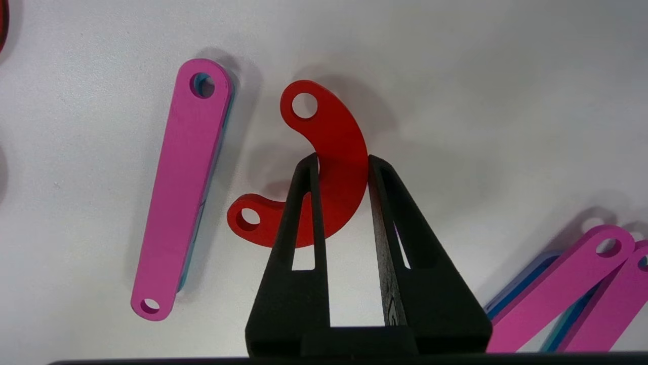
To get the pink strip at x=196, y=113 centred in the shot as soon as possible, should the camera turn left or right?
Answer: left
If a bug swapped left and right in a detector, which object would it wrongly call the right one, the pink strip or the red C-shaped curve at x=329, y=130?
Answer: the pink strip
